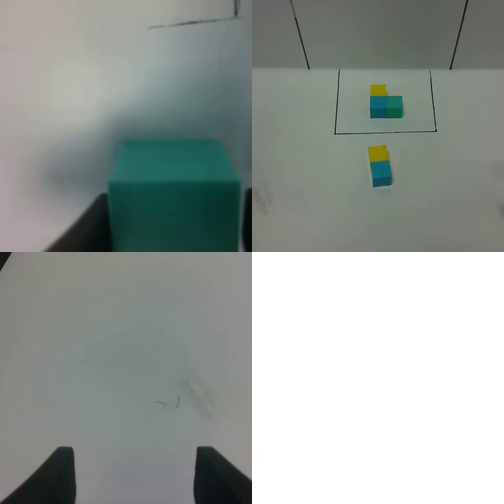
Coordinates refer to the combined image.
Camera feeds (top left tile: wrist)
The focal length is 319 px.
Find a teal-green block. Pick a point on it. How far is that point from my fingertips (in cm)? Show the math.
Where the fingertips would meet: at (174, 206), depth ~ 12.0 cm
Teal-green block: at (174, 179), depth ~ 9.8 cm
Forward = object depth - fingertip depth = 9.8 - 12.0 = -2.2 cm
Right of the fingertips ~ 0.0 cm
Down from the fingertips ~ -1.4 cm
Distance = sqrt(forward**2 + right**2 + down**2) = sqrt((-2.2)**2 + 0.0**2 + (-1.4)**2) = 2.6 cm
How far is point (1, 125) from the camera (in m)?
0.12
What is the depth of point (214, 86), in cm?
11.9
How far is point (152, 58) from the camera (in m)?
0.12
